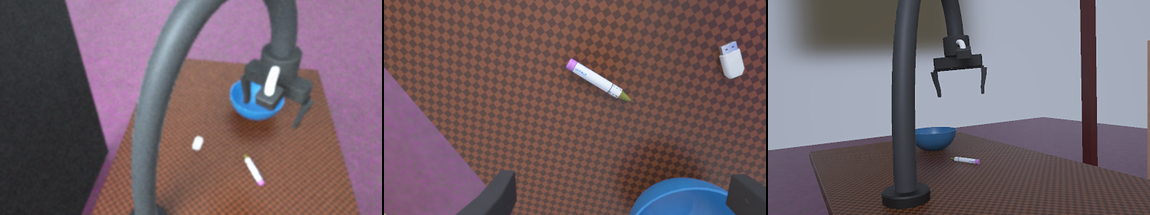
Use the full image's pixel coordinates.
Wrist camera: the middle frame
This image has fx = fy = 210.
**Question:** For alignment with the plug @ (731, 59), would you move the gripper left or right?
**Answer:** Right.

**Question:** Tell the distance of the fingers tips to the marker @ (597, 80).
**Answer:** Approximately 6.6 in.

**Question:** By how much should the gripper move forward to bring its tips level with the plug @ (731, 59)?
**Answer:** Approximately 6.3 in.

